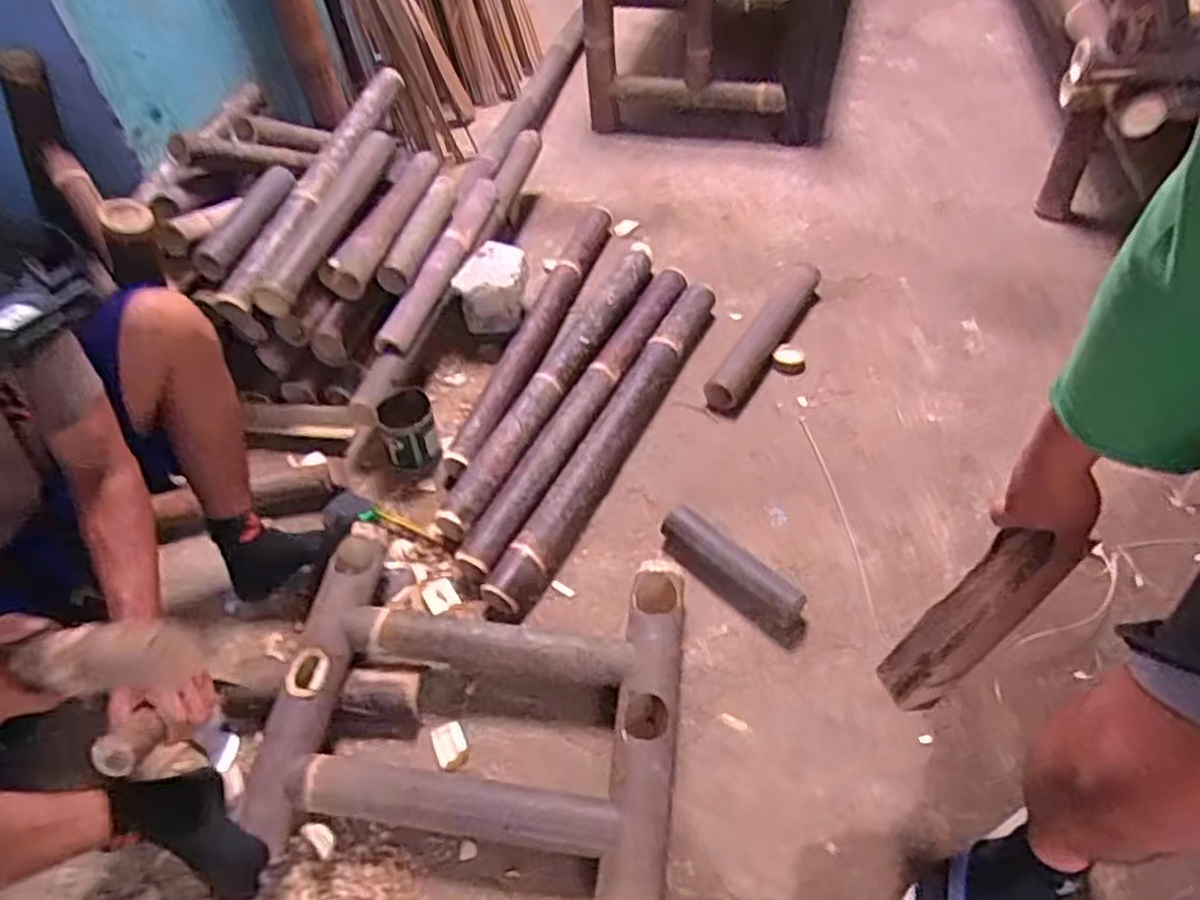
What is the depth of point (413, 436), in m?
1.338
